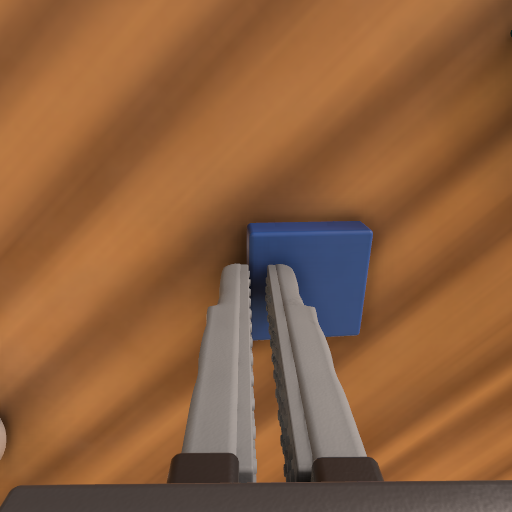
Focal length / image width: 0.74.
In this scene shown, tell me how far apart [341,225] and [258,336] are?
0.208 ft

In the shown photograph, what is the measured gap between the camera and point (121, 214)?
0.17 meters

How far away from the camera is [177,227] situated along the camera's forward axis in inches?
6.73

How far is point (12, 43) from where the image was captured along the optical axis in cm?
13.9

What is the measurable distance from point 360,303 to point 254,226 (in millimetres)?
61

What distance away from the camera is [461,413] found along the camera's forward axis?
23.4 cm

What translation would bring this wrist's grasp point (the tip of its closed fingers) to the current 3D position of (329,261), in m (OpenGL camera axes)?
(0.032, 0.009, 0.000)

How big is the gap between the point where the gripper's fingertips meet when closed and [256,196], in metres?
0.04

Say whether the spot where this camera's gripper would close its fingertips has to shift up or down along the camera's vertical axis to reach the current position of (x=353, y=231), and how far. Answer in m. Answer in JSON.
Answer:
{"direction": "up", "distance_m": 0.022}

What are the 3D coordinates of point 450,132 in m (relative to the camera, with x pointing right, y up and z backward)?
(0.085, 0.054, -0.167)

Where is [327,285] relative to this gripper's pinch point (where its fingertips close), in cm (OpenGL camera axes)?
(3.1, -0.2, -0.4)

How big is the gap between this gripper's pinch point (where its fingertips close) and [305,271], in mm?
22

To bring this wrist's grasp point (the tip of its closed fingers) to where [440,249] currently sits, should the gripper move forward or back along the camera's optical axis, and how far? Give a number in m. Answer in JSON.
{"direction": "forward", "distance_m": 0.021}

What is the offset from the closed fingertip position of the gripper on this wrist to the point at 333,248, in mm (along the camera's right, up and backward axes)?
(33, 15, 3)

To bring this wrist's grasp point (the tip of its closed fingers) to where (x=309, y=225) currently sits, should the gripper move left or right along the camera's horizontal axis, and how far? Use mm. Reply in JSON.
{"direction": "right", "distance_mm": 23}

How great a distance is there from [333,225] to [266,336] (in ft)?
0.20

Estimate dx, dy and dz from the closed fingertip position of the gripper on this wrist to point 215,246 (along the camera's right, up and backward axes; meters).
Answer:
(-0.019, 0.016, -0.008)

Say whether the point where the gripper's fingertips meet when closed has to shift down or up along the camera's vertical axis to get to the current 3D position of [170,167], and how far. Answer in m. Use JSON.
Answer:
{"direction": "up", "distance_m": 0.048}

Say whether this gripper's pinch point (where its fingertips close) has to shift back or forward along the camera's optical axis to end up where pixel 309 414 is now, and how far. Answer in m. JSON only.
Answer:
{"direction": "back", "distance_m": 0.084}

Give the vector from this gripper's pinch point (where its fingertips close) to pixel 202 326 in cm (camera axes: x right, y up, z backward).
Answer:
(-2.7, -2.4, -2.4)
